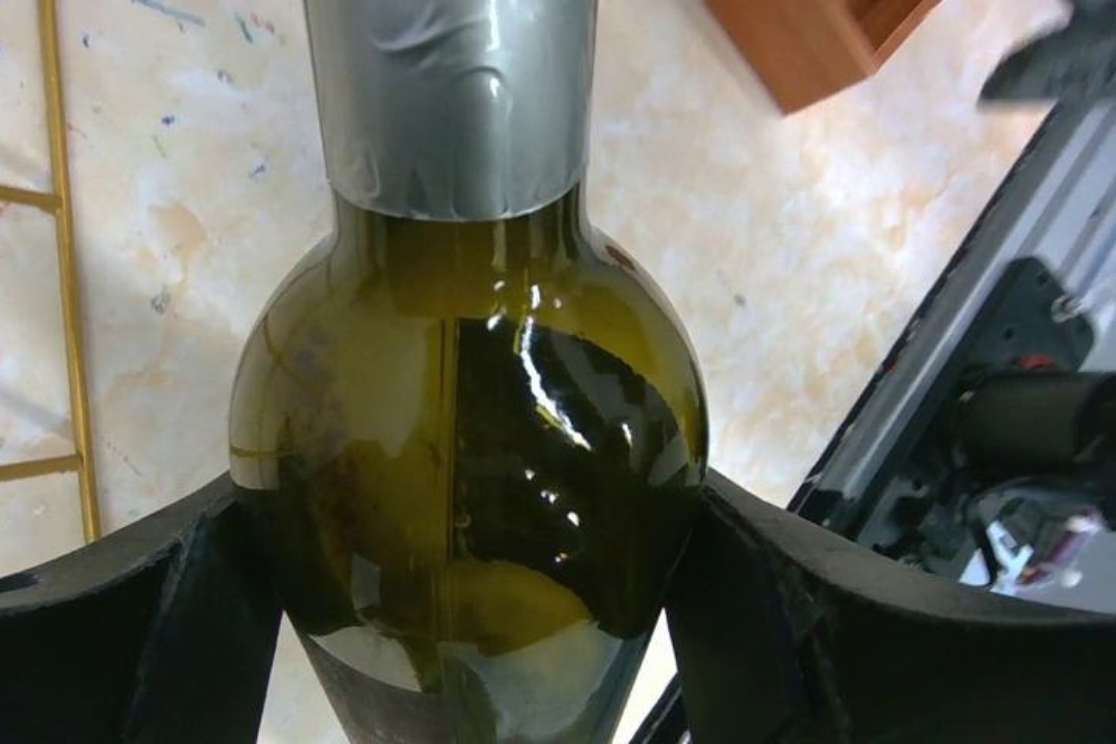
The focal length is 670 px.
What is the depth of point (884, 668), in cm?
6.3
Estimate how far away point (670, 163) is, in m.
0.299
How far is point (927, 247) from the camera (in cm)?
34.8
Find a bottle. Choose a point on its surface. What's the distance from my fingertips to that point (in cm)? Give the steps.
Where the fingertips would meet: pixel (474, 459), depth ≈ 14.9 cm
Bottle: pixel (470, 437), depth ≈ 7.6 cm
Forward = object depth − fingertip depth = 7.6 − 14.9 = -7.3 cm
Right of the fingertips ≈ 0.0 cm
Down from the fingertips ≈ -1.2 cm
Straight-line distance = √(forward² + right² + down²) = √((-7.3)² + 0.0² + (-1.2)²) = 7.4 cm
